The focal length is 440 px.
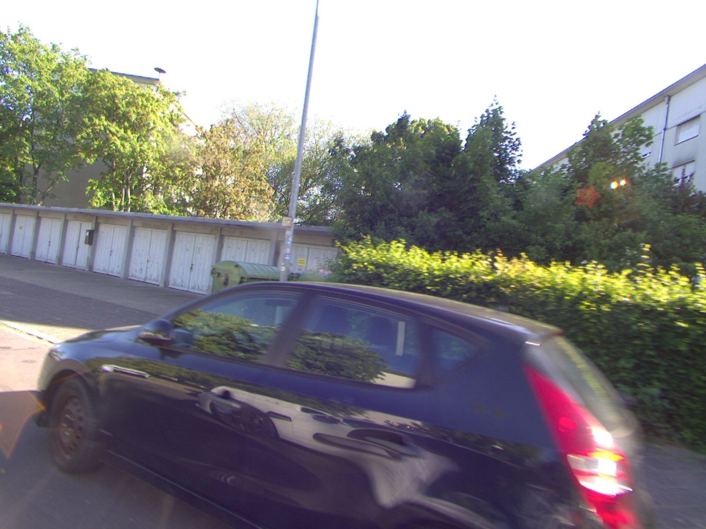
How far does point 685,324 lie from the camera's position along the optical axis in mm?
5104

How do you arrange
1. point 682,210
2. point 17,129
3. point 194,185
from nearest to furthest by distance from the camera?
point 682,210
point 194,185
point 17,129

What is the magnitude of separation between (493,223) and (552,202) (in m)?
1.58

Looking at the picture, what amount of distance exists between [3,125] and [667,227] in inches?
1488

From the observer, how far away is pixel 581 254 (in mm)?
10703

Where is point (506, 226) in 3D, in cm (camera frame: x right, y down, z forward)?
(387, -90, 1084)

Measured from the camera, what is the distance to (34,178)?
34.8m

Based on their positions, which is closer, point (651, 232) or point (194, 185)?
point (651, 232)

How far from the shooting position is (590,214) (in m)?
11.0

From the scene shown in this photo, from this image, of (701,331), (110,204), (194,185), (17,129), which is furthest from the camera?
(110,204)

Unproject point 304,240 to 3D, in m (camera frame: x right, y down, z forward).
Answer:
(-1.62, -0.79, 14.62)

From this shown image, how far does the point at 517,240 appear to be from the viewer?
36.7ft

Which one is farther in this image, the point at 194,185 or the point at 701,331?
the point at 194,185

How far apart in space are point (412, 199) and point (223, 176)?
18.1 meters

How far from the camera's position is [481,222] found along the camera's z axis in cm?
1170

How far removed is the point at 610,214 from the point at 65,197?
4441 cm

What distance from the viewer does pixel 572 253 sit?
36.3 ft

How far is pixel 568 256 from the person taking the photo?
11147mm

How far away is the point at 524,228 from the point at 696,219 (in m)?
3.53

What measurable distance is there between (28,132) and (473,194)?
129 ft

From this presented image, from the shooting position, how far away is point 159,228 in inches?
735

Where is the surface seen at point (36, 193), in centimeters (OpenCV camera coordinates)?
(-2387, -515, 3384)

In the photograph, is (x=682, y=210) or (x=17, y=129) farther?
(x=17, y=129)
